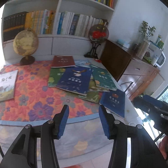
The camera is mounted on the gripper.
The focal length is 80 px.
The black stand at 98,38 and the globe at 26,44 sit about 24 in from each other.
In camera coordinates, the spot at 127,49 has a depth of 26 in.
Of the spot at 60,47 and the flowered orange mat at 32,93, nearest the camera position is the flowered orange mat at 32,93.
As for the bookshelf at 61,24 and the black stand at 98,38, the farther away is the black stand.
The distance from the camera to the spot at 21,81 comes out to 14 in.
